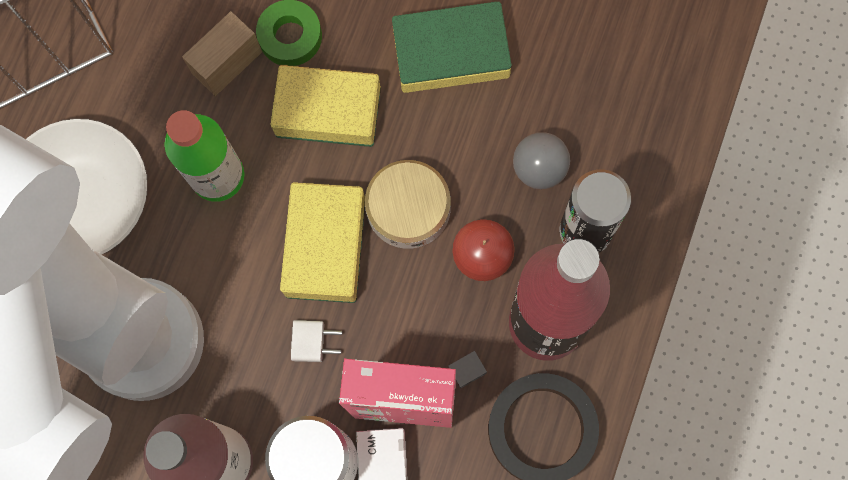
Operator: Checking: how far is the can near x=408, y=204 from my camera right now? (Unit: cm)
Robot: 115.7
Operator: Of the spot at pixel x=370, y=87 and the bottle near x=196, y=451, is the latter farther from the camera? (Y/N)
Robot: N
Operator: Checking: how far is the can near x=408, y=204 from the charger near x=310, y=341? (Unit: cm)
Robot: 16.5
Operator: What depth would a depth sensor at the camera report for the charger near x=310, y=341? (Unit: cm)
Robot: 114.8
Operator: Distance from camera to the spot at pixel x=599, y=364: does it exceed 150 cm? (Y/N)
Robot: N
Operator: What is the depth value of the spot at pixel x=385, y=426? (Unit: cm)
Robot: 114.3
